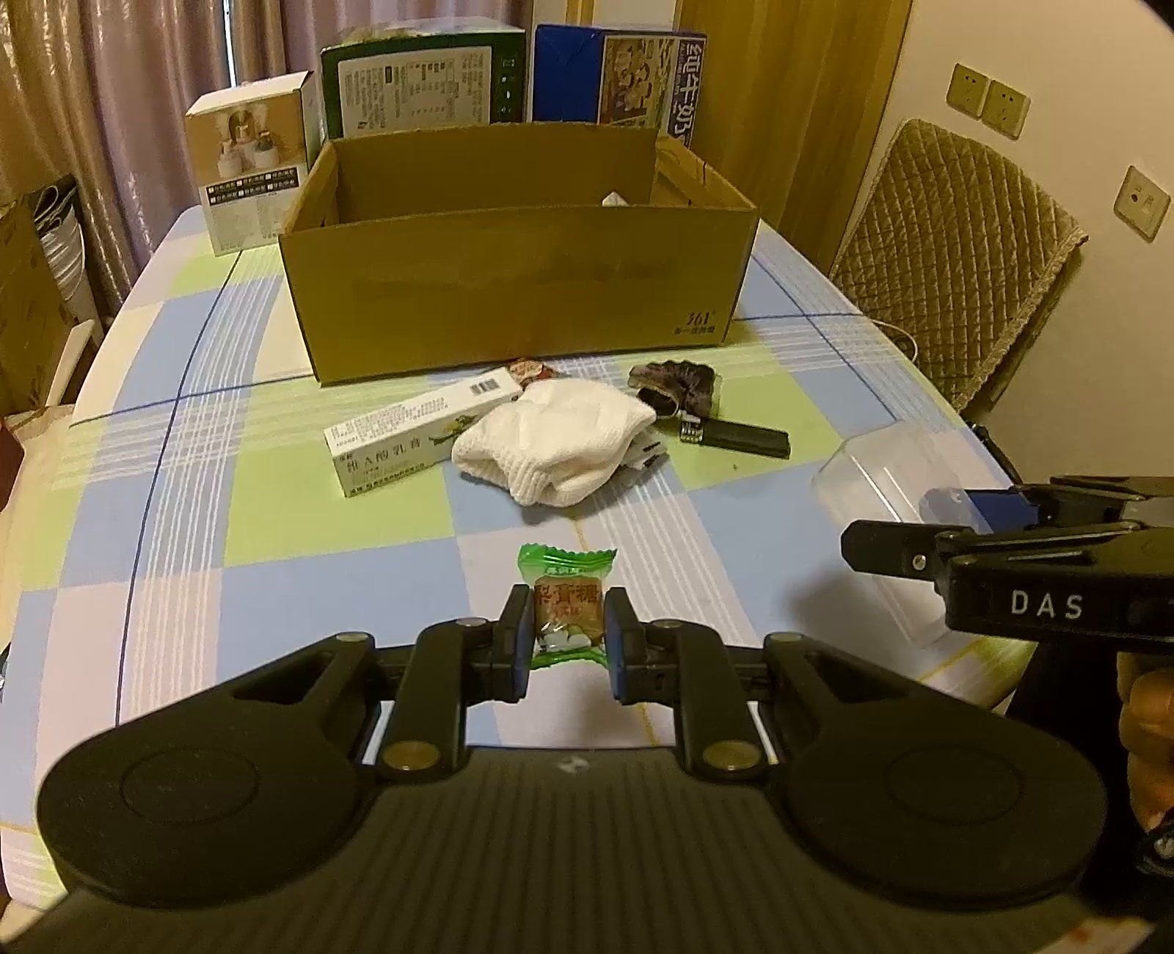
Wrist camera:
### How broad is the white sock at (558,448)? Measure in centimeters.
Just about 7.5 cm.

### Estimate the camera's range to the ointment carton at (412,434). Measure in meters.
It's roughly 0.321 m from the lens.

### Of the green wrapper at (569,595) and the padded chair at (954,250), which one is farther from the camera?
the padded chair

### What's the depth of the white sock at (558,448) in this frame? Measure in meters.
Looks like 0.300 m.

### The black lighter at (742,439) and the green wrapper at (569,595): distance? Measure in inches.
Just about 10.2 in.

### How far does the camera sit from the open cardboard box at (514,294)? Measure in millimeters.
I'd say 372 mm.

